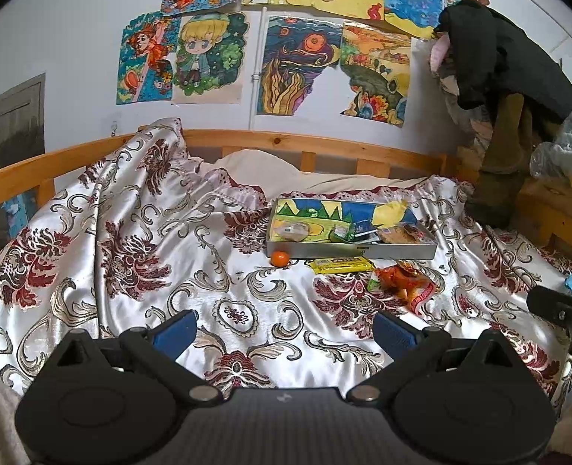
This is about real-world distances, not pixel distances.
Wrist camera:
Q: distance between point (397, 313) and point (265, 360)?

21.5 centimeters.

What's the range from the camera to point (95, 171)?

48.8 centimeters.

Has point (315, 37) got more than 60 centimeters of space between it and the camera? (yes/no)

Yes.

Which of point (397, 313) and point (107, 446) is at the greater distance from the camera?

Point (397, 313).

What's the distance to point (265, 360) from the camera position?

28.7 centimeters.

